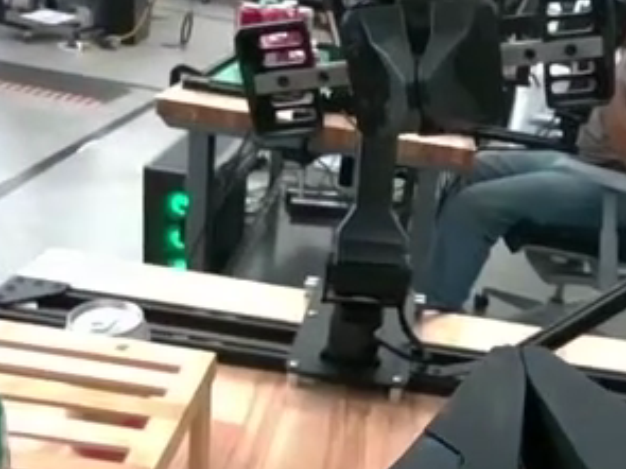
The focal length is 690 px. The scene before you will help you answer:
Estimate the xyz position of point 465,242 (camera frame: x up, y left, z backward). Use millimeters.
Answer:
(-25, -453, -2001)

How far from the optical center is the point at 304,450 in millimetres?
637

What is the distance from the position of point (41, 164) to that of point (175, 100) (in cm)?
202.2

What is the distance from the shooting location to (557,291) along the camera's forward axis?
7.317ft

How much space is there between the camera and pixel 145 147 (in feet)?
12.649

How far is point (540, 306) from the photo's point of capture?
88.95 inches

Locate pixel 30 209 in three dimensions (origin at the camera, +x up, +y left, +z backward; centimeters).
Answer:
(9.8, 110.6, -307.0)

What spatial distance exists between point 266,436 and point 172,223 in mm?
1648

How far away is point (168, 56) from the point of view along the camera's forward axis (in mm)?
5522

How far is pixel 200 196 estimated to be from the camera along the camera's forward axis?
200.8 centimetres

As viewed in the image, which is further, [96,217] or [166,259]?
[96,217]

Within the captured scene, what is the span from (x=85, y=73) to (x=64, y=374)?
492.0cm

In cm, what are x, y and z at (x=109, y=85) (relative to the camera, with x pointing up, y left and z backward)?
(95.4, 127.2, -484.7)

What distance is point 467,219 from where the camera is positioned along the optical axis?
1.965 meters

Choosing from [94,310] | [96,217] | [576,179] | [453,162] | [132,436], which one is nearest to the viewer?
[132,436]

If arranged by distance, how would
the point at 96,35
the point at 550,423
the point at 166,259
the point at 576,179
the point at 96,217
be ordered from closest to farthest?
1. the point at 550,423
2. the point at 576,179
3. the point at 166,259
4. the point at 96,217
5. the point at 96,35

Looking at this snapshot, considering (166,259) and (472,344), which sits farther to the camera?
(166,259)

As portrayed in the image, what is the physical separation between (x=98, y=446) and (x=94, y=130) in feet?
12.524

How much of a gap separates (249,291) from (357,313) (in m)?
0.206

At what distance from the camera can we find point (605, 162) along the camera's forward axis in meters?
1.893

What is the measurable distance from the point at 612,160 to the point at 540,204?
25.6 cm

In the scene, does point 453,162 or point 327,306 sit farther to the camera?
point 453,162

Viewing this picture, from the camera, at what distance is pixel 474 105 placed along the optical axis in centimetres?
32.9
